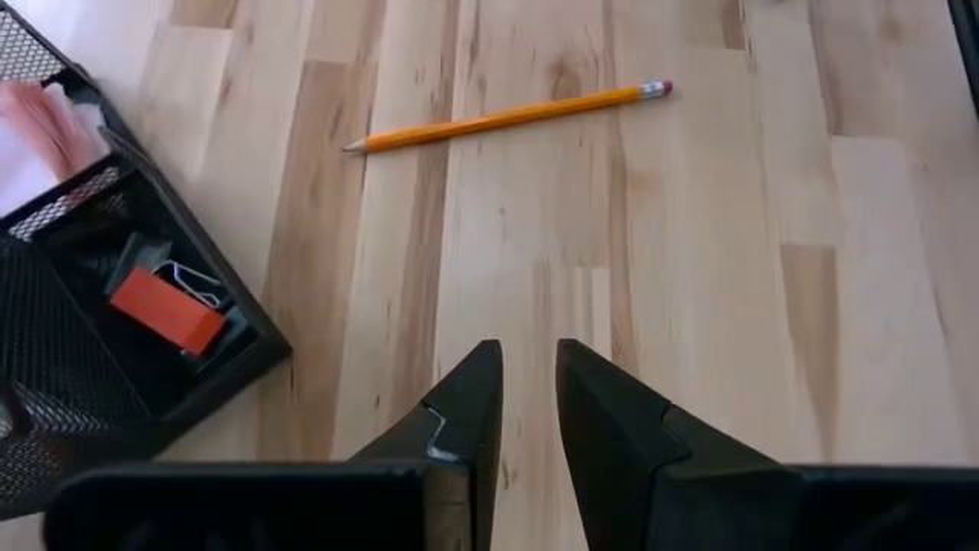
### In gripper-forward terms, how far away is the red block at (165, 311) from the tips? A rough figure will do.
Approx. 4 inches.

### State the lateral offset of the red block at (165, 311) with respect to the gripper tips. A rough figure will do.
Left by 6 inches.

